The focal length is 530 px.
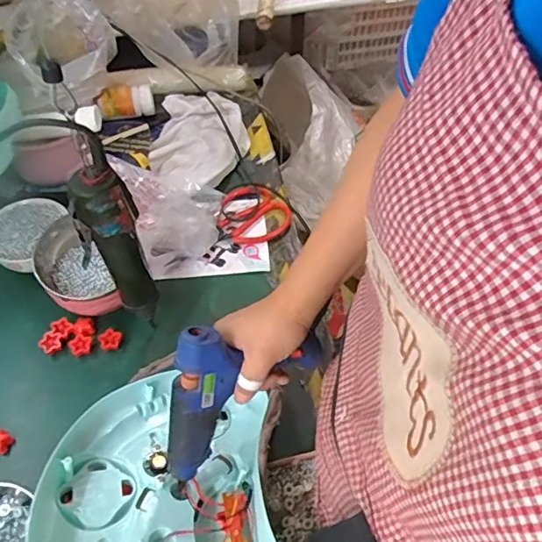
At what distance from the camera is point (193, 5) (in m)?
0.961

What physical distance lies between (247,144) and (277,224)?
0.179 metres

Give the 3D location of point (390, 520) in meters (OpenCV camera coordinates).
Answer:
(0.062, 0.129, 0.273)

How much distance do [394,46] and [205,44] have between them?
0.830 meters

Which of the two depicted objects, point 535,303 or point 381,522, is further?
point 381,522

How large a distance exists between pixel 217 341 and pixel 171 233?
0.978 feet

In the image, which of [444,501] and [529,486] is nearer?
[529,486]

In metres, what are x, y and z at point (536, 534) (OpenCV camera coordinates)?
(0.075, 0.074, 0.150)

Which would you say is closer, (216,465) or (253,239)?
(216,465)

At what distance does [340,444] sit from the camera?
328 millimetres

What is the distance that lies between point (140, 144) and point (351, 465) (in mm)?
702

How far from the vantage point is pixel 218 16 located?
0.919 meters

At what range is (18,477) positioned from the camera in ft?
1.787

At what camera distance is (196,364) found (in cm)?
43.5

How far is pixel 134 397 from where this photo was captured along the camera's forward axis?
546mm

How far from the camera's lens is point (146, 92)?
89.2cm

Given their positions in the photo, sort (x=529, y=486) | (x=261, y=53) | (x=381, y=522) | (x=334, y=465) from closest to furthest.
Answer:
(x=529, y=486)
(x=381, y=522)
(x=334, y=465)
(x=261, y=53)

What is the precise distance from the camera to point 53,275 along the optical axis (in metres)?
0.642

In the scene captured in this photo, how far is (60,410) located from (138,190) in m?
0.272

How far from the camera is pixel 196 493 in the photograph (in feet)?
1.635

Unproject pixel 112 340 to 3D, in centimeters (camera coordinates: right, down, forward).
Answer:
(-18.7, 8.3, 62.7)

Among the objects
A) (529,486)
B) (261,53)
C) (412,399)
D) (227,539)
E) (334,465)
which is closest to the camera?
(529,486)

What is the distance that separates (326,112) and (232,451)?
714 millimetres
